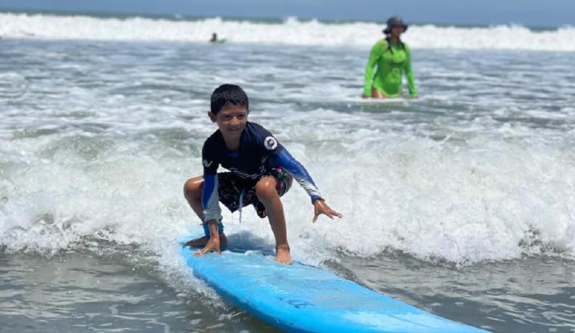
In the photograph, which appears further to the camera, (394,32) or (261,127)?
(394,32)

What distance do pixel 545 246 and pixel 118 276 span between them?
10.4ft

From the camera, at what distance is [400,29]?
19312 millimetres

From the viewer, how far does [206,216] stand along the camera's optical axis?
27.1 ft

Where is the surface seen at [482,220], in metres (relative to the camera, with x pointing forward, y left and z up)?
(10.30, -1.39, -0.39)

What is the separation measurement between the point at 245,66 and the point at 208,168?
80.2 ft

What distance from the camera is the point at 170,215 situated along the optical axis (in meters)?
10.5

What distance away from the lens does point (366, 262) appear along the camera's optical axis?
894cm

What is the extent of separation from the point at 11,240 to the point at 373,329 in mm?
4109

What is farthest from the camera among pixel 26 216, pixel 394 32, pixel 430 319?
pixel 394 32

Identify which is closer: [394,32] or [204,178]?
[204,178]

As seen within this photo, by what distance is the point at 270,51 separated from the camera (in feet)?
154

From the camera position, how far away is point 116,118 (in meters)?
16.9

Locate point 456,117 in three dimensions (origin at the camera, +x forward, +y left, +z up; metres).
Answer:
(18.33, -2.15, 0.62)

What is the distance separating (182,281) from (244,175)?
747 millimetres

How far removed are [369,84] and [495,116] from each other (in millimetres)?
2414

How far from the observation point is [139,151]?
13.2 m

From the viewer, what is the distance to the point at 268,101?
66.7ft

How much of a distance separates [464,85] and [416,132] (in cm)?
1035

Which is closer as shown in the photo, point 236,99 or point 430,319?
point 430,319

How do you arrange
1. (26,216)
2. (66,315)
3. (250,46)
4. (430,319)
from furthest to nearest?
1. (250,46)
2. (26,216)
3. (66,315)
4. (430,319)

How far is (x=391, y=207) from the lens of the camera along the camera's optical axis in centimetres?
1048

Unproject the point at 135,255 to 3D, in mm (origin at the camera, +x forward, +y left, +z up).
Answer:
(8875, 935, -548)
